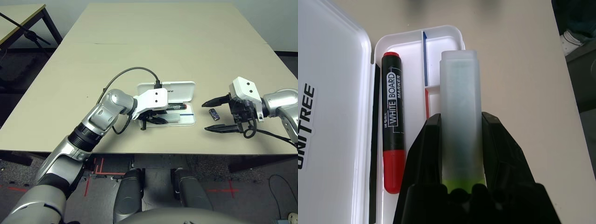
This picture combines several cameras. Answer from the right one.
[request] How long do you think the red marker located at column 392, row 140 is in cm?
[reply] 12.3 cm end to end.
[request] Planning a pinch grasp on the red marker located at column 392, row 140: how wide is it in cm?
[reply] 1.7 cm wide.
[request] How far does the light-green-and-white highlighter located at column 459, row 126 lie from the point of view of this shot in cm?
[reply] Roughly 10.4 cm.
